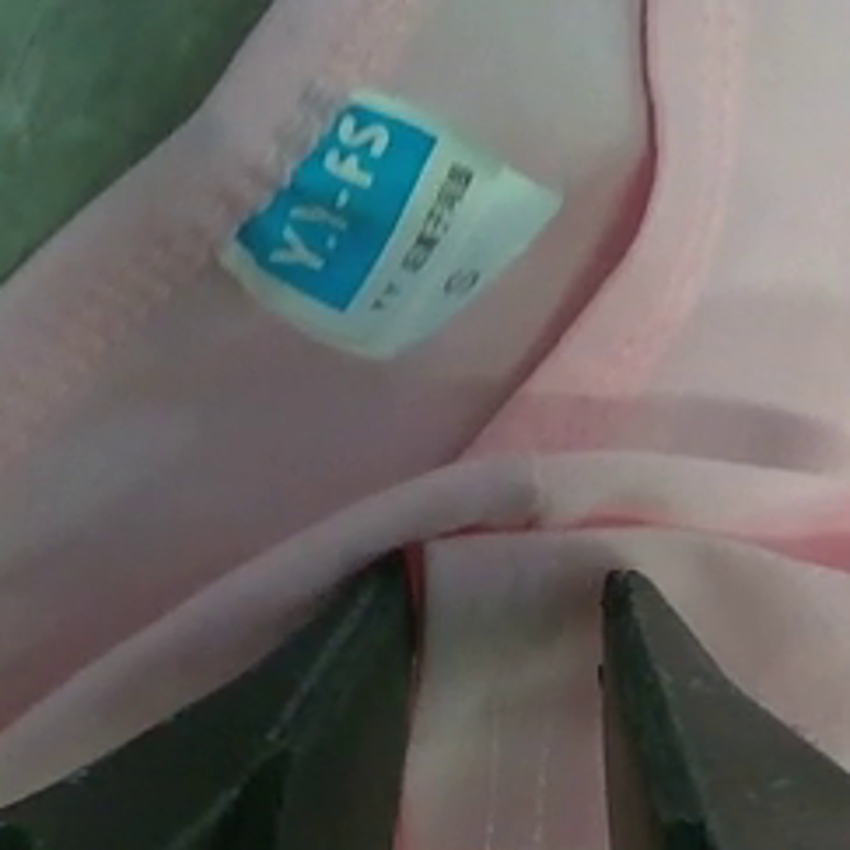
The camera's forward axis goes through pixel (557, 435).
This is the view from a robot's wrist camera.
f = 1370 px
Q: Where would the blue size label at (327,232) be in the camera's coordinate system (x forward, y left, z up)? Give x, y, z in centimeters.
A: (13.9, 2.3, 2.1)
